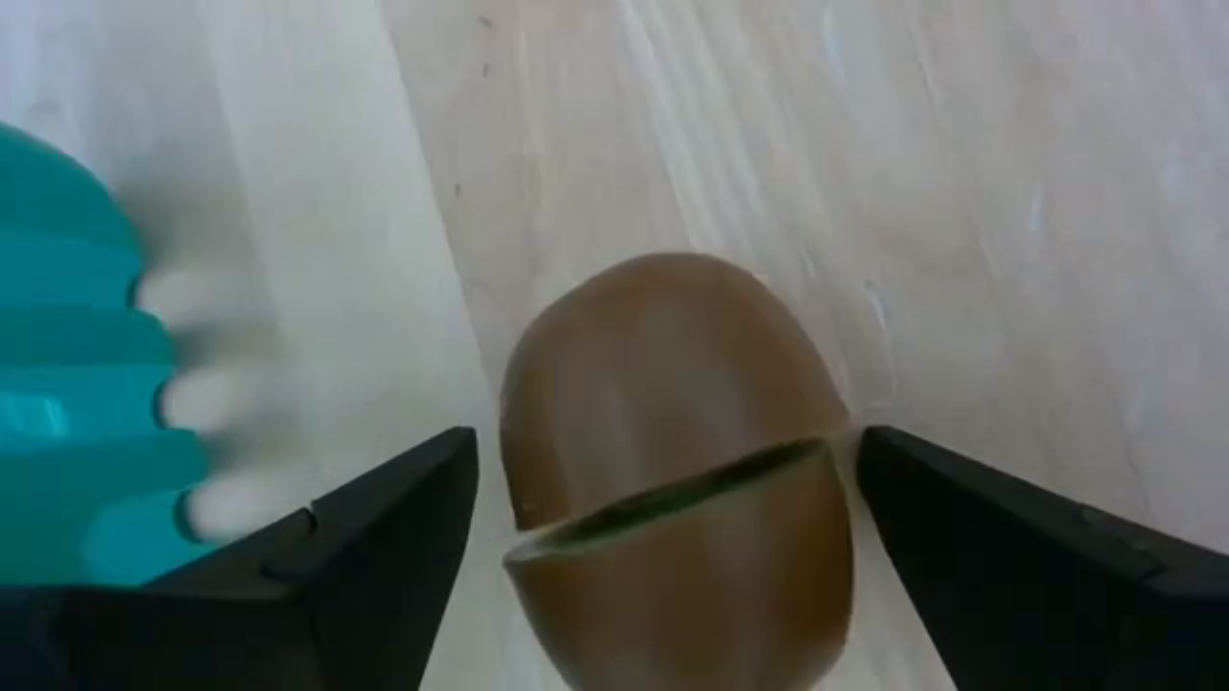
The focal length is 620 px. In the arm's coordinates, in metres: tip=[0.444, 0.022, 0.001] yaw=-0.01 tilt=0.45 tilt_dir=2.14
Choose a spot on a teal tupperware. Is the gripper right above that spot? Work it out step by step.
Teal tupperware: pixel (100, 469)
Where the gripper would land: (676, 459)
Gap right in the picture ≈ -0.109 m
Gap up in the picture ≈ -0.003 m
Picture right, in the arm's axes = (cos(yaw), sin(yaw)) = (cos(-0.01), sin(-0.01)) = (1.000, -0.010)
Picture up, in the arm's axes = (-sin(yaw), cos(yaw)) = (0.010, 1.000)
Move = gap right · picture right + gap up · picture up = -0.109 · (1.000, -0.010) + (-0.003) · (0.010, 1.000) = (-0.109, -0.002) m
Goal = tip + move = (0.444, 0.022) + (-0.109, -0.002) = (0.335, 0.020) m
Distance to move = √((-0.109)² + (-0.002)²) = 0.109 m
Lined up (within 0.02 m)? 0.109 ≥ 0.02, so no
